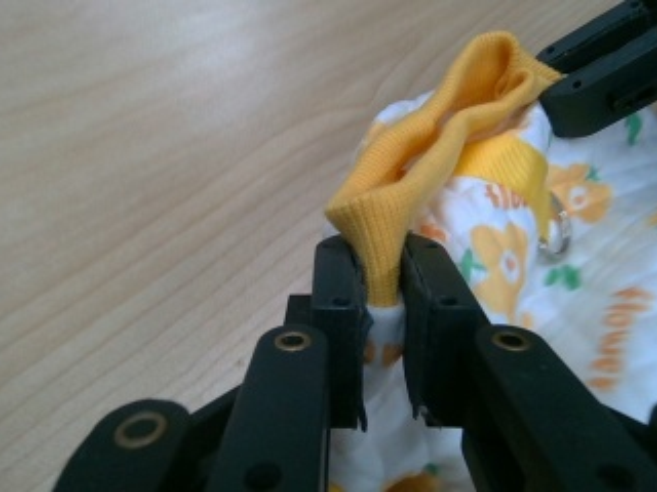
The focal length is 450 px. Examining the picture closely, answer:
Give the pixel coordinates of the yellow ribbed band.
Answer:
(409,206)

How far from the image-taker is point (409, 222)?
0.096 metres

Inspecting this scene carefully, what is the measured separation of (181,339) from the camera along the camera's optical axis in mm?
153

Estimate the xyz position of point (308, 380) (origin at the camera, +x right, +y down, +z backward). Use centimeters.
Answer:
(-0.3, 1.9, -6.3)

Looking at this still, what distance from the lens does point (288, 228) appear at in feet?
0.589

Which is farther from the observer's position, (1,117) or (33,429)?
(1,117)

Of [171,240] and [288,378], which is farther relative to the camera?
[171,240]

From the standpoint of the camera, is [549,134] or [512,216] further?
[549,134]

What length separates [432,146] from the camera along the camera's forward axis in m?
0.113

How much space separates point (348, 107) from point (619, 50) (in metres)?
0.113

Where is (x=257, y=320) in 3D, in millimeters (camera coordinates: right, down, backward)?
(-25, 27, -159)

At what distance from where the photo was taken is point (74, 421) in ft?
0.450

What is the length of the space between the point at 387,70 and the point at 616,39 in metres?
0.106

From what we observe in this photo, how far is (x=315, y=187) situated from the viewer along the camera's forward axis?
19.1cm

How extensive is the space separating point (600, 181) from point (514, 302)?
0.093 meters

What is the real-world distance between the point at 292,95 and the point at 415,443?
17.6cm

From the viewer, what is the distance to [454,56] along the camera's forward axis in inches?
9.69

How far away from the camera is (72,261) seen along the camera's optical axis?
0.537 ft
